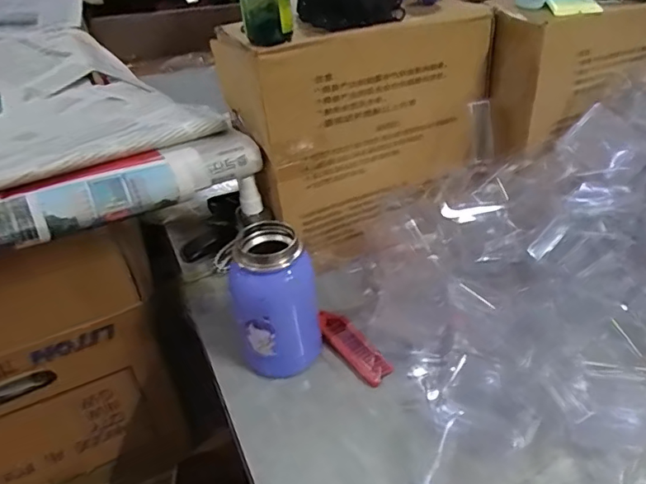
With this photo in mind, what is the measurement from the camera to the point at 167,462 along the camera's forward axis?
780 millimetres

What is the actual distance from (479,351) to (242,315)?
21.9cm

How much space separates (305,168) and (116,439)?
0.460 m

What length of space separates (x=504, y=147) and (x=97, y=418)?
24.22 inches

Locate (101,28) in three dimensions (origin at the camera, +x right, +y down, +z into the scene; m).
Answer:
(-0.533, -0.530, 1.373)

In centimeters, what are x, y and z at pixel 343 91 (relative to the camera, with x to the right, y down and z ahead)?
(2.4, -15.3, 52.7)

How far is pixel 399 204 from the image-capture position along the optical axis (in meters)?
0.626

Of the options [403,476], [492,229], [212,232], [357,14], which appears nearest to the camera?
[403,476]

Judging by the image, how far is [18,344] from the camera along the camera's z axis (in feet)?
1.971

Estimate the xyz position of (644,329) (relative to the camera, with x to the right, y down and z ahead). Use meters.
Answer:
(0.310, 0.084, 0.455)

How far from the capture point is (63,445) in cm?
70.3

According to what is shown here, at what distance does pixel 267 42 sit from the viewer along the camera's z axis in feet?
1.560

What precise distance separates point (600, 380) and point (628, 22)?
0.420 meters

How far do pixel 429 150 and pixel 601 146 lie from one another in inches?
7.97

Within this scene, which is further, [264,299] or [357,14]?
[357,14]

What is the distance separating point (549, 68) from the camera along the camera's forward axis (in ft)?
1.788

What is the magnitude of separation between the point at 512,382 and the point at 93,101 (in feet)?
1.919

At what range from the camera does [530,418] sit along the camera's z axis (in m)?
0.432

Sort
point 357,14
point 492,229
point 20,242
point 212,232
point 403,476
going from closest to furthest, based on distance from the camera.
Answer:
point 403,476 < point 20,242 < point 357,14 < point 492,229 < point 212,232

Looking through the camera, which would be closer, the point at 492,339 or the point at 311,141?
the point at 492,339

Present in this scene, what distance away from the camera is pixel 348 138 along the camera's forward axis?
1.831ft

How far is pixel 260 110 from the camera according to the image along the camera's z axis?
19.76 inches

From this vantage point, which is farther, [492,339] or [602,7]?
[602,7]
